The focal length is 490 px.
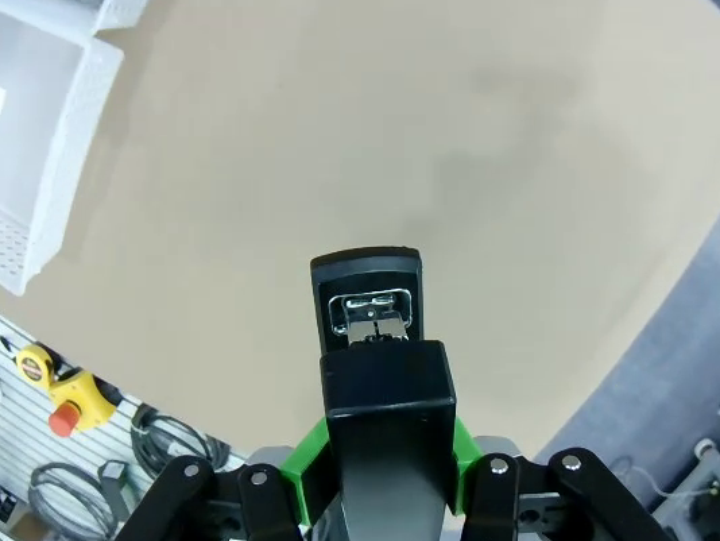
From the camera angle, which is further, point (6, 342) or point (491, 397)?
point (6, 342)

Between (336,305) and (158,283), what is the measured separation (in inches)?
12.75

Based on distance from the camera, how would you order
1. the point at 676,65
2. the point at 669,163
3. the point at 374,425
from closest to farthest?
1. the point at 374,425
2. the point at 676,65
3. the point at 669,163

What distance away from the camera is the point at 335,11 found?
1.053ft

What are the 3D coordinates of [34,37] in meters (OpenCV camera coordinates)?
(-0.286, -0.202, 0.325)

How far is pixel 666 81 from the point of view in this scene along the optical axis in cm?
32.2

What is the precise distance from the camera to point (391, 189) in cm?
37.0

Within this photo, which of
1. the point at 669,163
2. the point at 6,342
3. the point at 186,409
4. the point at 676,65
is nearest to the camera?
the point at 676,65

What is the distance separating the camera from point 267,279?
0.403m

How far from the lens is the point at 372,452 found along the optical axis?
4.28 inches

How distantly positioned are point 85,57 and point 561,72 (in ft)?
1.113

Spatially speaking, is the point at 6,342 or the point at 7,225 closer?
the point at 7,225

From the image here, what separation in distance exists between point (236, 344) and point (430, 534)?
1.067 ft

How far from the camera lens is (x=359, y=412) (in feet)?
0.338

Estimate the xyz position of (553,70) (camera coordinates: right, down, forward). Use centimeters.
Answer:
(14.4, -15.1, 32.8)

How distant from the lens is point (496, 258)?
1.268ft

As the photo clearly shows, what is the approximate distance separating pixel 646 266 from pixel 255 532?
1.339ft

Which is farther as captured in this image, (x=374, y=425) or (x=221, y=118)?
(x=221, y=118)

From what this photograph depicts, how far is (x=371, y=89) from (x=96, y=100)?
0.701 ft

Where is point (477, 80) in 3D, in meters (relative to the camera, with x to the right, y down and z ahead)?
(0.085, -0.140, 0.335)

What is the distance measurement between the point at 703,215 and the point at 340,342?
391 mm

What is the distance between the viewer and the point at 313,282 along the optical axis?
0.433 ft

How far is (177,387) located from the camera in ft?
1.478
